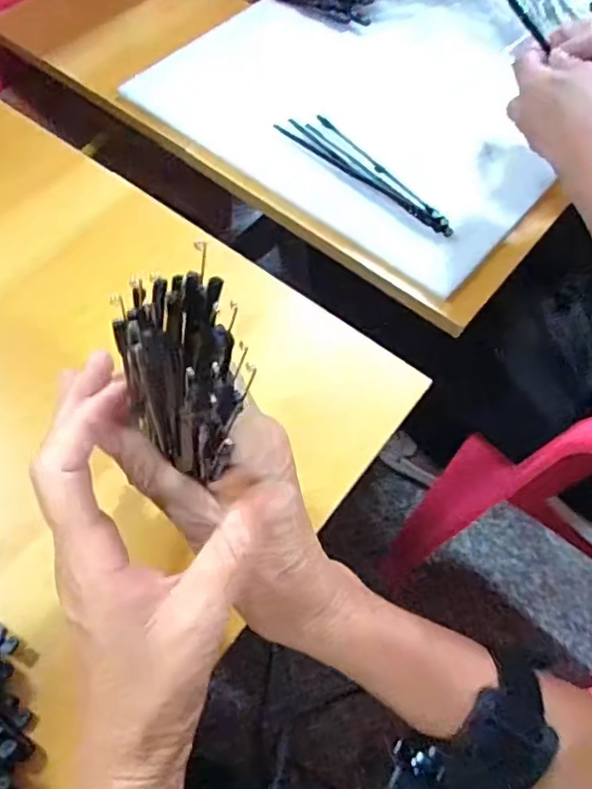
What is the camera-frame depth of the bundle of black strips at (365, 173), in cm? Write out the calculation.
Edge pixels: (274, 123), (451, 235)
Actual span across the view ~ 18.7 cm
Span in the image = sqrt((451 - 274)**2 + (235 - 123)**2) = 209 px
Focal length ~ 620 px
Distance from the camera = focal length * actual span / span in the image = 620 * 18.7 / 209 = 55.5 cm
